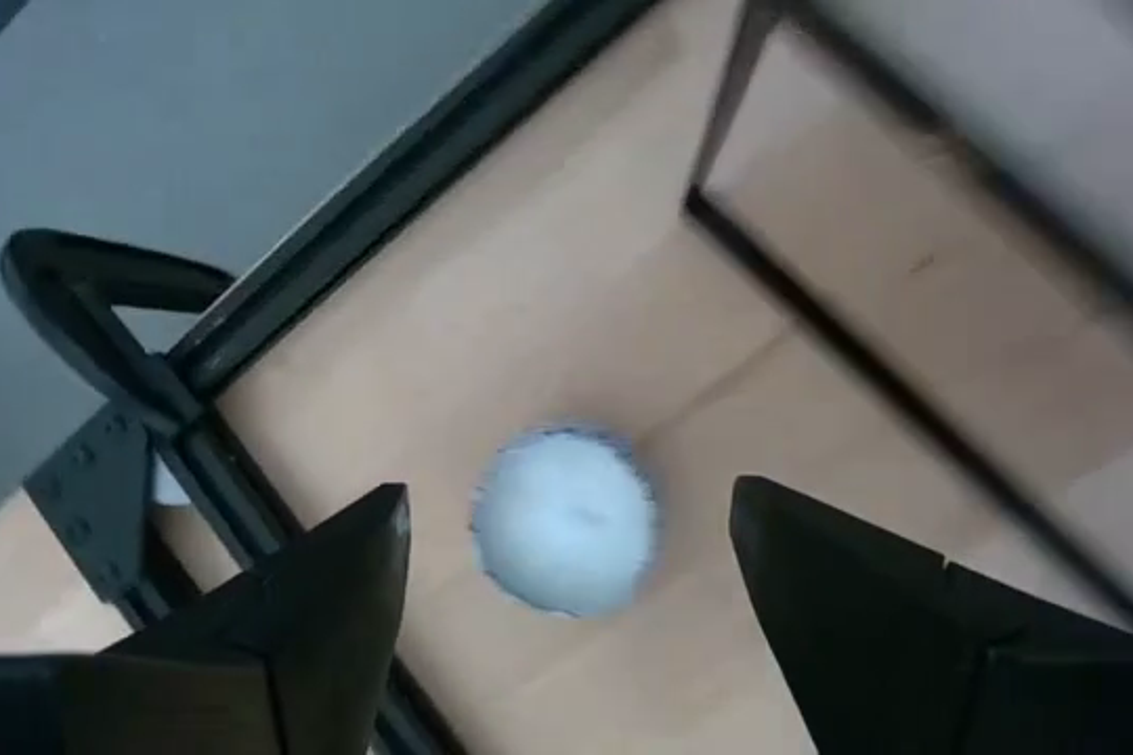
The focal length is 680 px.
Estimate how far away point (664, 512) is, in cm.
23.0
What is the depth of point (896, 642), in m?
0.07
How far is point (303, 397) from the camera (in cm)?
25.5
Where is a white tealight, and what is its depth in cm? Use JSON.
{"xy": [561, 521], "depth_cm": 20.9}
